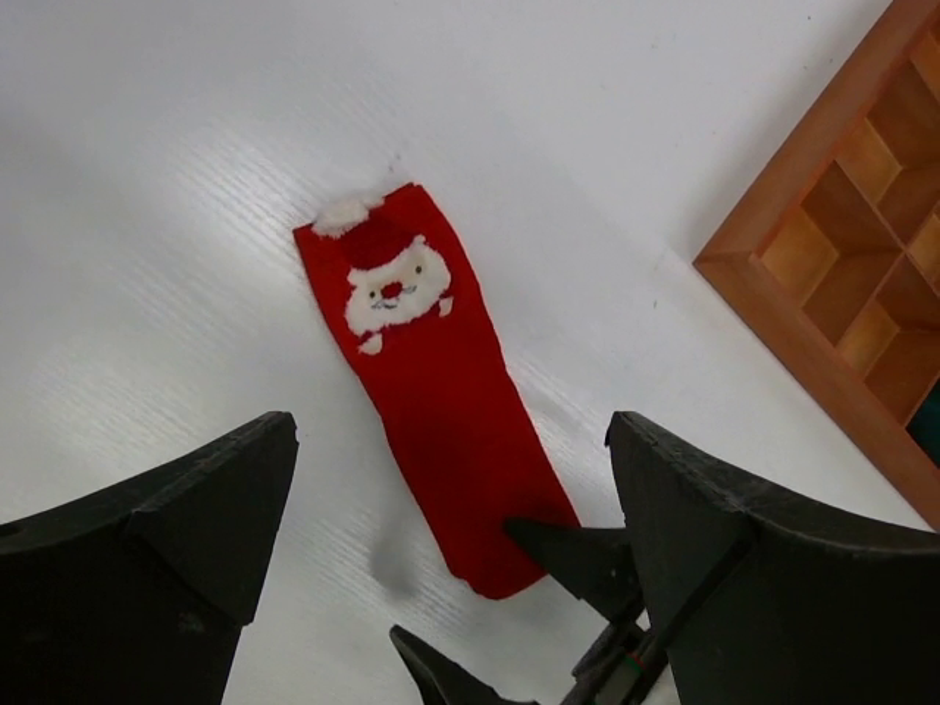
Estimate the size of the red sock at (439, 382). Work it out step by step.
Actual size ~ 24.6 cm
Edge pixels: (355, 200), (531, 582)
Size in the image = sqrt((531 - 355)**2 + (582 - 200)**2) = 421 px
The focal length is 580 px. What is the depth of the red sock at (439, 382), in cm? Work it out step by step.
Distance = focal length * actual size / size in the image = 580 * 24.6 / 421 = 33.9 cm
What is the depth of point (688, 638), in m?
0.099
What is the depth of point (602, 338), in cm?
35.6
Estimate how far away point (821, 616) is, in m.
0.061
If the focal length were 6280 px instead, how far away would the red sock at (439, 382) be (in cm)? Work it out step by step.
Distance = focal length * actual size / size in the image = 6280 * 24.6 / 421 = 367.0 cm
